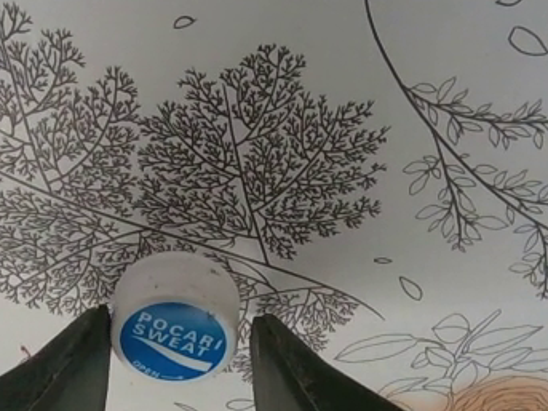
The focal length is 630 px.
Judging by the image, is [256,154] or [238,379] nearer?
[256,154]

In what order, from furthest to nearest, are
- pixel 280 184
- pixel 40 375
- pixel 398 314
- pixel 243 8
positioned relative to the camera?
pixel 398 314, pixel 280 184, pixel 243 8, pixel 40 375

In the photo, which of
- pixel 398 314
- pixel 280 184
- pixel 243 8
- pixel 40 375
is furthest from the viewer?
pixel 398 314

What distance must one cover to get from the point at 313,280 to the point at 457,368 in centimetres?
4.9

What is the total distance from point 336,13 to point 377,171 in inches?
1.37

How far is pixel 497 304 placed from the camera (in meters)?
0.159

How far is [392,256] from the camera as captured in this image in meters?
0.149

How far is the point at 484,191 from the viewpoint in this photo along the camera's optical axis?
0.464 feet

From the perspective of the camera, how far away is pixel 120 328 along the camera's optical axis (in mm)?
132

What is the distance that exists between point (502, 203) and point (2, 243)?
0.369 ft

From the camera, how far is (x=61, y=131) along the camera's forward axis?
0.415 feet

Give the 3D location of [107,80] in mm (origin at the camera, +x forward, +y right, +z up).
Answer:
(122, -33, 24)

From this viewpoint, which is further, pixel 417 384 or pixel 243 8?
pixel 417 384

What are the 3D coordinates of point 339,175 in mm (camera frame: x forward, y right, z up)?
(137, 13, 6)

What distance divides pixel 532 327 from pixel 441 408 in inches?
1.36

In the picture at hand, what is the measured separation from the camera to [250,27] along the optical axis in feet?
0.390

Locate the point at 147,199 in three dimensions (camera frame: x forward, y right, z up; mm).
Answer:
(136, -28, 1)

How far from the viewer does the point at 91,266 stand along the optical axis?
0.145 m

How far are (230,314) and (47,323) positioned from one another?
0.051 m

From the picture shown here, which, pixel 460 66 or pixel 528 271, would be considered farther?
pixel 528 271

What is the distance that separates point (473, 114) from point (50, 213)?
0.091m

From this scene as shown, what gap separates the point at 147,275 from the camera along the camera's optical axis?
0.452 ft

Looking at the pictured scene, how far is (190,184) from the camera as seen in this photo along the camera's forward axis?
135 mm
